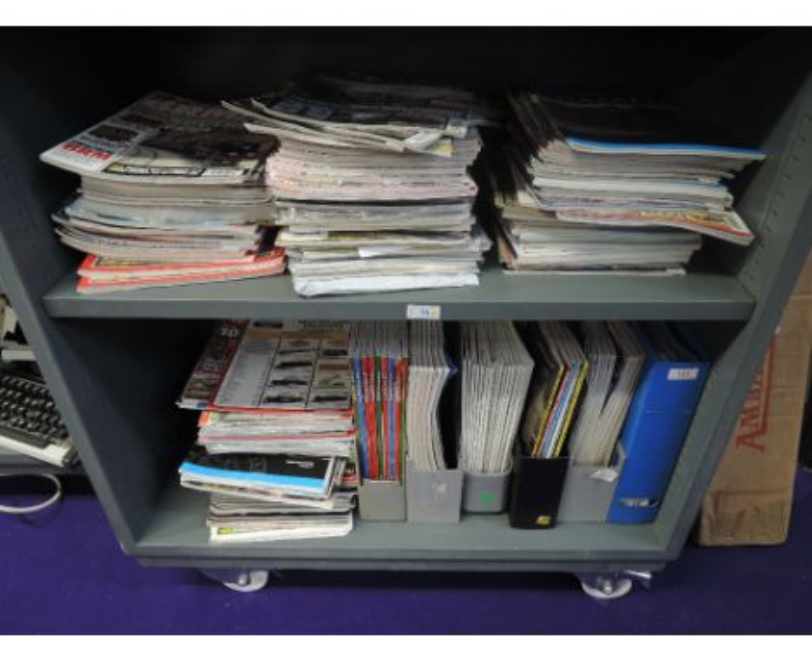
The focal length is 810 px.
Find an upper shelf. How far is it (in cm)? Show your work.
Pixel: (451, 302)
Edges: (45, 302), (748, 297)
Size in the image = √((748 - 45)² + (302 - 297)²) = 703 px
True size ≈ 81.3 cm
Depth = focal length · true size / size in the image = 810 · 81.3 / 703 = 93.7 cm
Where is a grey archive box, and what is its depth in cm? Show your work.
Pixel: (590, 492)
Edges: (564, 521), (623, 453)
Size in the image = √((623 - 564)² + (521 - 453)²) = 90 px
True size ≈ 12.9 cm
Depth = focal length · true size / size in the image = 810 · 12.9 / 90 = 116.1 cm
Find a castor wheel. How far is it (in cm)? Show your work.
Pixel: (613, 584)
Edges: (582, 587), (651, 577)
Size in the image = √((651 - 582)² + (587 - 577)²) = 70 px
True size ≈ 10.8 cm
Depth = focal length · true size / size in the image = 810 · 10.8 / 70 = 125.0 cm
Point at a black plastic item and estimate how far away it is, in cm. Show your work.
Pixel: (536, 492)
Edges: (526, 528), (545, 459)
Size in the image = √((545 - 526)² + (528 - 459)²) = 72 px
True size ≈ 10.2 cm
Depth = focal length · true size / size in the image = 810 · 10.2 / 72 = 114.8 cm
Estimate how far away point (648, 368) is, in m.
1.043
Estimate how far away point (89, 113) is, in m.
1.030
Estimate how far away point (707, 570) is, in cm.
128.2
